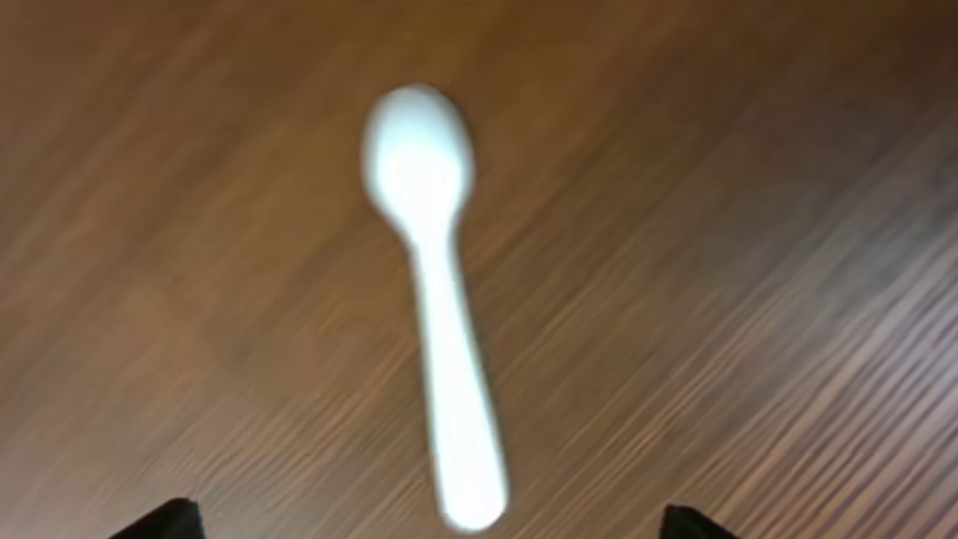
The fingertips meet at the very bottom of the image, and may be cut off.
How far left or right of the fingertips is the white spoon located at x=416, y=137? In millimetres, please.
Left: 5 mm.
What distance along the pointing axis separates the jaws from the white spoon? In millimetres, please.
145 mm.
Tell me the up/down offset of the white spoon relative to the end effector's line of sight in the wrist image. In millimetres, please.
Up: 38 mm.
